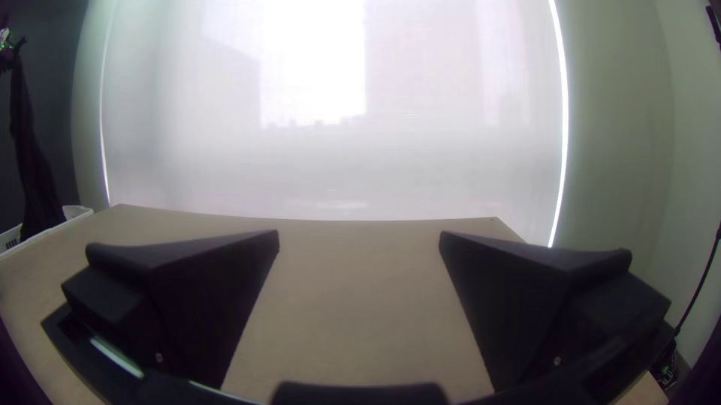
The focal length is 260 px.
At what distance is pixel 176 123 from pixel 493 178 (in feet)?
3.26

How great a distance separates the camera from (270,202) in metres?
0.71

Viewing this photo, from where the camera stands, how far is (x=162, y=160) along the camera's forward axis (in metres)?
0.71

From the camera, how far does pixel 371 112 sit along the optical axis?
0.64m

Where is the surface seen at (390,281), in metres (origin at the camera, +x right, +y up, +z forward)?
(0.041, -0.152, 0.335)

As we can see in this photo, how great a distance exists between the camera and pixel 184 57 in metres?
0.64

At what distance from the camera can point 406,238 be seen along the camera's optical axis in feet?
1.54

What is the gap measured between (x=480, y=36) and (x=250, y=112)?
0.67 m

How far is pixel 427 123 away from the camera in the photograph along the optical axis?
0.63m

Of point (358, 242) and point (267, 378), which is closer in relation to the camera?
point (267, 378)

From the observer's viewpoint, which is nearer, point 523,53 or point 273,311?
point 273,311

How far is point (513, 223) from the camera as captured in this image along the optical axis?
66.5 centimetres

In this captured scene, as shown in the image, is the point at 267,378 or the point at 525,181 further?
the point at 525,181

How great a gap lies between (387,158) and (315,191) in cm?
21.0

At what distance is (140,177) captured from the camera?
0.74 m

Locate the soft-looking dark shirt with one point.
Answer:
(34,166)

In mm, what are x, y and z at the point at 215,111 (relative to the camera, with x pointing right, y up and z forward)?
(-433, 182, 669)

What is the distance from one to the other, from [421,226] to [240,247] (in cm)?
48.2
